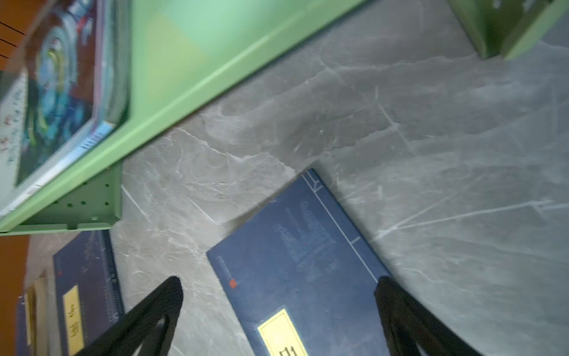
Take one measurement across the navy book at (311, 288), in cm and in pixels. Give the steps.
Real size ≈ 13.5 cm
Opposite edges: (246, 335), (369, 247)
Apparent size = √((369 − 246)² + (335 − 247)²) = 151 px
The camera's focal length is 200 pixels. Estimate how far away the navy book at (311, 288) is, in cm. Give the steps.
Distance = focal length × real size ÷ apparent size = 200 × 13.5 ÷ 151 = 17.9 cm
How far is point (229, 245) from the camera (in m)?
0.202
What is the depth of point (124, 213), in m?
0.331
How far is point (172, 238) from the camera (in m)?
0.270
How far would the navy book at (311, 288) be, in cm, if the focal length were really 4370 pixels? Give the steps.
Distance = focal length × real size ÷ apparent size = 4370 × 13.5 ÷ 151 = 390.7 cm
